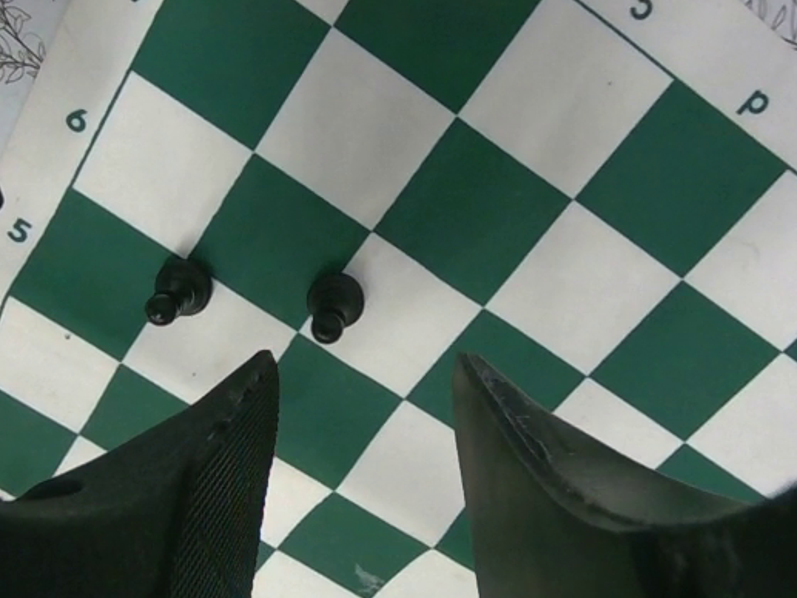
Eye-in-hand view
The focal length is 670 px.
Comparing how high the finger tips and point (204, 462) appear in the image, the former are higher.
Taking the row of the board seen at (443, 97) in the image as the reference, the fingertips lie below it.
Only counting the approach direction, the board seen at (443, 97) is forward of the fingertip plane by 0.06 metres.
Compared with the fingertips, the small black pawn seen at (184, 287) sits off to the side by 0.05 metres left.
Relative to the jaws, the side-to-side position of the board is 0.02 metres right.
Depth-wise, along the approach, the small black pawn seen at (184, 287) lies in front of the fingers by 0.03 metres.
